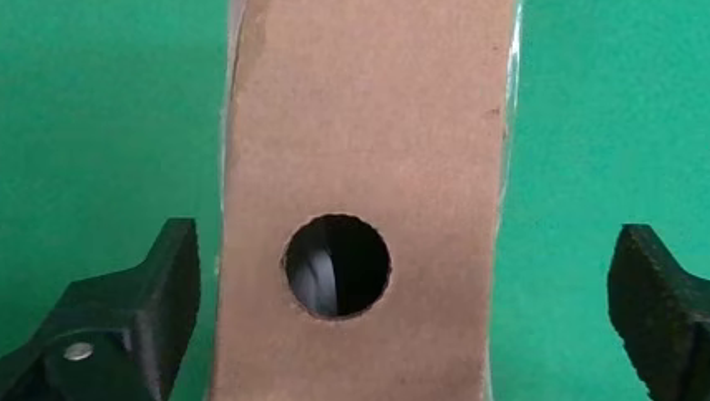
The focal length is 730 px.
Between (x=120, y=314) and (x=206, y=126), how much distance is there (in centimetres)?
22.2

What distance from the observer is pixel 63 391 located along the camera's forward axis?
3.87 inches

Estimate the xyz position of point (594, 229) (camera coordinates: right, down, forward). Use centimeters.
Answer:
(11.7, 1.4, 35.1)

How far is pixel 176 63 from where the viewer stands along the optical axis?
0.331m

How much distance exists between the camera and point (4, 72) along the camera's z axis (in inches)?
12.87

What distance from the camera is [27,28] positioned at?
32.8cm

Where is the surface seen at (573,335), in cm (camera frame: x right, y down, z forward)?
(10.6, 6.6, 34.9)

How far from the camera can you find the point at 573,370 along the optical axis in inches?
13.74

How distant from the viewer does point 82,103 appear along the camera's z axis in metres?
0.329

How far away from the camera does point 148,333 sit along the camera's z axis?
120mm

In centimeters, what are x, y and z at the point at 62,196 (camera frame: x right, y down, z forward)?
(-13.2, -0.2, 32.9)

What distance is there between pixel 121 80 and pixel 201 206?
6.8 cm

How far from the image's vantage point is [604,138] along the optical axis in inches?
13.91

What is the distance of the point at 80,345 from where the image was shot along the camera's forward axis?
0.352ft

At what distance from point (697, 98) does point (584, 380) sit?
0.151 metres
